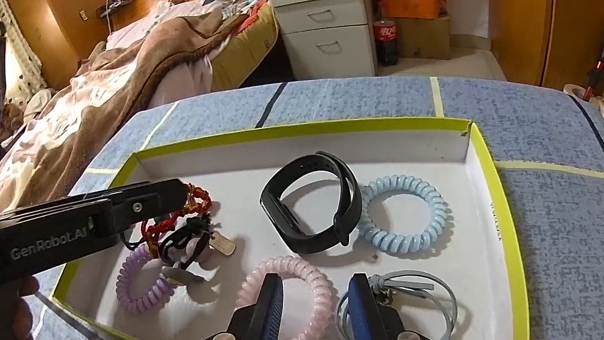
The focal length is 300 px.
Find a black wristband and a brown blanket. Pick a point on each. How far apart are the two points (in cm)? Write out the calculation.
Black wristband: at (284, 221), depth ≈ 16.0 cm
Brown blanket: at (182, 39), depth ≈ 78.0 cm
Difference in the image plane ≈ 68.4 cm
Depth difference = 78.0 − 16.0 = 62.0 cm
Total distance = √(difference in the image plane² + depth difference²) = √(68.4² + 62.0²) = 92.3 cm
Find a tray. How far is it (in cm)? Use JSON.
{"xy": [477, 258], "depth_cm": 13.9}
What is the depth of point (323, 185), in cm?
19.5
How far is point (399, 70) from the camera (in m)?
1.264
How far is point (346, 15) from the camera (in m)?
1.017
